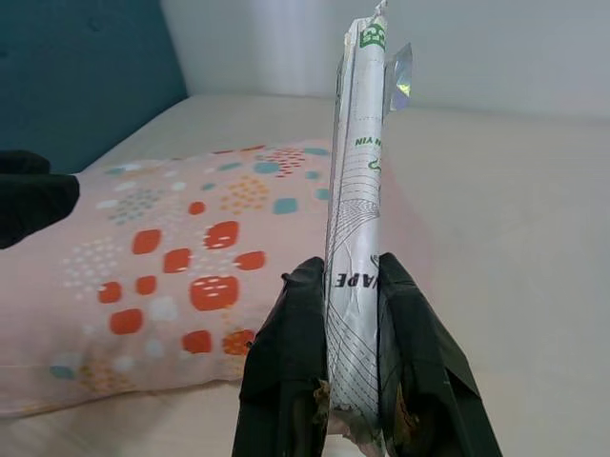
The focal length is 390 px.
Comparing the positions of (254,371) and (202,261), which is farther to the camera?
(202,261)

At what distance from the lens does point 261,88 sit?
3.380 ft

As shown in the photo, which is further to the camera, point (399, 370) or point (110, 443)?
point (110, 443)

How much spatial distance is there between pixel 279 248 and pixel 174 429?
0.214 m

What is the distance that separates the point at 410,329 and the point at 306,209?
1.110ft

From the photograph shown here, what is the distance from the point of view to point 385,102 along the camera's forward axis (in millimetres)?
138

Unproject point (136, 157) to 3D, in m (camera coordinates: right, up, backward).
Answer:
(-0.381, 0.148, -0.859)

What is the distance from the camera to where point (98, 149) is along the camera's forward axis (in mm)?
898

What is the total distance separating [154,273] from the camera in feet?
1.232

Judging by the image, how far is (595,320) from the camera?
0.425m

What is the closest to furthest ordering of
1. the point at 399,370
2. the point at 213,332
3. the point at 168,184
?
1. the point at 399,370
2. the point at 213,332
3. the point at 168,184

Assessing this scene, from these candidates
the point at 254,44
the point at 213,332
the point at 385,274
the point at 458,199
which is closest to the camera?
the point at 385,274

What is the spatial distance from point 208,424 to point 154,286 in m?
0.150

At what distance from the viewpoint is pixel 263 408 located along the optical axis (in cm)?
6.3

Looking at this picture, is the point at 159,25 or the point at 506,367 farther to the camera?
the point at 159,25

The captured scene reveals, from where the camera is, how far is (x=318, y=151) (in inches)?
19.18

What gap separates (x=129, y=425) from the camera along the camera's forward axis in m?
0.397

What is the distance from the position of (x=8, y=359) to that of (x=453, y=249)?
53.0 centimetres

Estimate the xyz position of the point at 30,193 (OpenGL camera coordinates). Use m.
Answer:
(-0.106, 0.011, -0.147)

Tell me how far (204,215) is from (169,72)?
2.612 feet

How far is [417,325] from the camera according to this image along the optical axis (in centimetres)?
7.1

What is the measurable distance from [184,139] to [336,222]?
86.7cm

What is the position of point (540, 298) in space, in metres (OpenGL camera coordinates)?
(0.277, -0.089, -0.456)
